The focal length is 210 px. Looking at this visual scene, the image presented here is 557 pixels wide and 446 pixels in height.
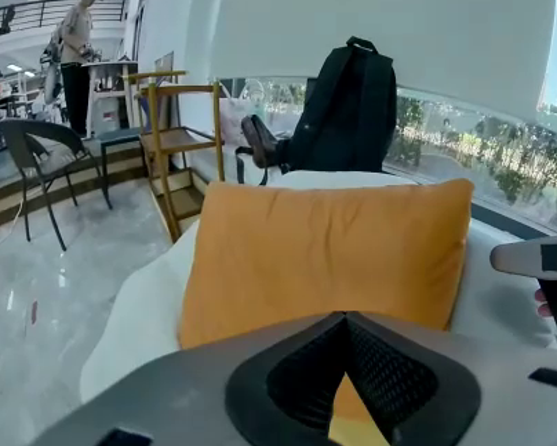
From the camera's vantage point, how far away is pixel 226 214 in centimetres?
40.5

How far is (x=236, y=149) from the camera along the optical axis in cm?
92.3

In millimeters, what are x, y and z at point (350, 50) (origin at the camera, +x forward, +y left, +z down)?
(503, -190, -539)

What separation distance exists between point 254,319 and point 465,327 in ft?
1.025

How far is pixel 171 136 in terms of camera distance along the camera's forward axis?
110.1 centimetres

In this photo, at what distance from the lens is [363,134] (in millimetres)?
527

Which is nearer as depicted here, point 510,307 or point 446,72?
point 510,307

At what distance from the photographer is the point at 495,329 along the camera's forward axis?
0.173 meters

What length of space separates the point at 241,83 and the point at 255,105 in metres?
0.421

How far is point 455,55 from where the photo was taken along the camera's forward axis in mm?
344

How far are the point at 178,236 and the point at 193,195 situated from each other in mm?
520

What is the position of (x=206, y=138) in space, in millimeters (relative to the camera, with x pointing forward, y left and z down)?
(992, 363, -397)

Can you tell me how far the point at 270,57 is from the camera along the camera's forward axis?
83.7cm

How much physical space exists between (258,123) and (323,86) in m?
0.282

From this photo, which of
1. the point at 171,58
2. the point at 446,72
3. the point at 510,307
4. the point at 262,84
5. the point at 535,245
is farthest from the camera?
the point at 171,58

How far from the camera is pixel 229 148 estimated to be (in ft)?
3.193

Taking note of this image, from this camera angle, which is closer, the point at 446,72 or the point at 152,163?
the point at 446,72
